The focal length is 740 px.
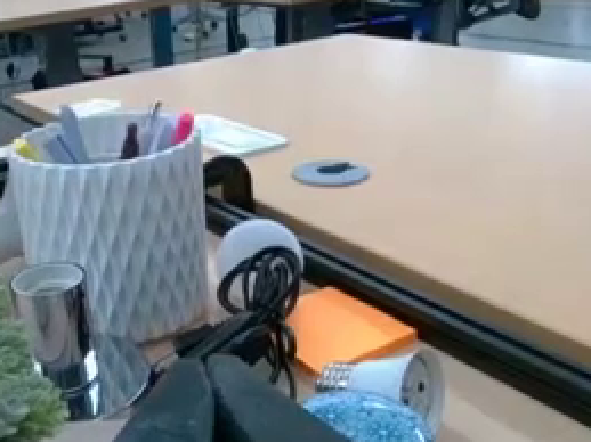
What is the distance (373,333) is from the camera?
45.5 centimetres

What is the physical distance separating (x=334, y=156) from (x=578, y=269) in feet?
1.045

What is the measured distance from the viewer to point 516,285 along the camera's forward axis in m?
0.542

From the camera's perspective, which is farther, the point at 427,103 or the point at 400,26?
the point at 400,26

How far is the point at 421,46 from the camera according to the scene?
141.8 cm

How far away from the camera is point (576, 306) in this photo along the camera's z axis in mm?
514

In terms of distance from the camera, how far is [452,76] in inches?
46.36

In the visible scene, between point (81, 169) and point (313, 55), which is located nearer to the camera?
point (81, 169)

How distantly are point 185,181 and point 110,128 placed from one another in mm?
91

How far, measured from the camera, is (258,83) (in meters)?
1.191

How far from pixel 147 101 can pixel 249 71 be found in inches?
9.13

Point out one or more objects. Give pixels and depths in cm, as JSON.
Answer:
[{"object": "shiny fitting", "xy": [53, 326], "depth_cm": 35.5}]

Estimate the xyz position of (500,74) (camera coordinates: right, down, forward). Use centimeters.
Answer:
(28.8, -21.2, 118.0)

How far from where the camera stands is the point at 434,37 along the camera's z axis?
3.392 metres

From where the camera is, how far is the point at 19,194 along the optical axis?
0.436m

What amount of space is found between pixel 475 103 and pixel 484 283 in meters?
0.516

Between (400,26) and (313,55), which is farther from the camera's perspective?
(400,26)

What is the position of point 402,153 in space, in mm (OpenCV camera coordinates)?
(107, -69, 824)
